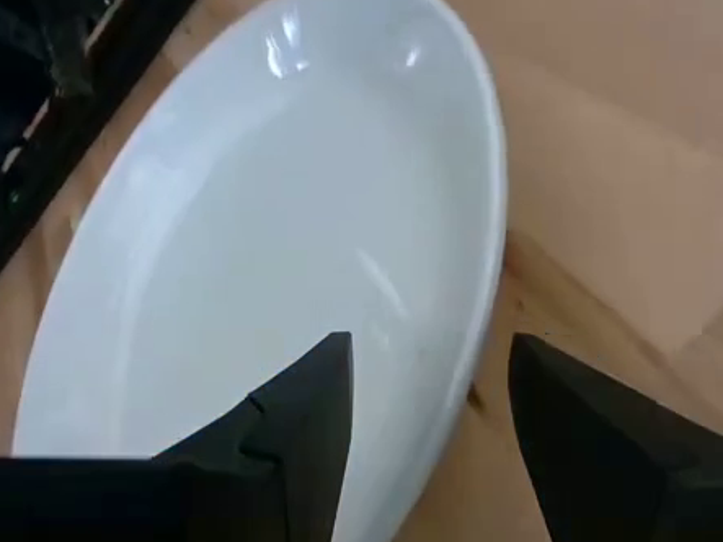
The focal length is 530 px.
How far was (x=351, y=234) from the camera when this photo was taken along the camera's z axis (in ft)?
0.609

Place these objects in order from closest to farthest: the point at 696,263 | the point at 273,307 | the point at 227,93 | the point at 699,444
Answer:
the point at 699,444 < the point at 696,263 < the point at 273,307 < the point at 227,93

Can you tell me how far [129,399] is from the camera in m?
0.232

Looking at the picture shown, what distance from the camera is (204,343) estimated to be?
0.216 m

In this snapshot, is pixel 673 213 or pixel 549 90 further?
pixel 549 90

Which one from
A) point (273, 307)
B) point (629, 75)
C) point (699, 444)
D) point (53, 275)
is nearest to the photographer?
point (699, 444)

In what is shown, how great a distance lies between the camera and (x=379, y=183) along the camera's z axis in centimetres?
18.5

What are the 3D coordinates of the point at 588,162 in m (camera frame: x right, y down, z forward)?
(0.065, -0.031, 0.150)

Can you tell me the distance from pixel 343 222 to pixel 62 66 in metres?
0.288

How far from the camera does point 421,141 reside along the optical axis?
0.173 metres

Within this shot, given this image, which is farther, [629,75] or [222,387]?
[222,387]

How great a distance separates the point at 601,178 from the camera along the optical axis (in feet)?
0.477

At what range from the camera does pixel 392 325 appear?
0.528 feet

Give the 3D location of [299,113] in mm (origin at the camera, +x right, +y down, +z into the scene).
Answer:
(-26, -67, 225)

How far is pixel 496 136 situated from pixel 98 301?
0.208 meters

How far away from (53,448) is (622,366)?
22.2cm

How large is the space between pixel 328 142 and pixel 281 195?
29 mm

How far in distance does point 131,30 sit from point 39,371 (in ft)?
0.864

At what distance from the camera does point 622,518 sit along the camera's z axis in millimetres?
63

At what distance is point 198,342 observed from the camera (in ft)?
0.719

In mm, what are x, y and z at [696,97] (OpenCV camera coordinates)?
(89, -46, 137)

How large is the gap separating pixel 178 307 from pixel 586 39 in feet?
0.625
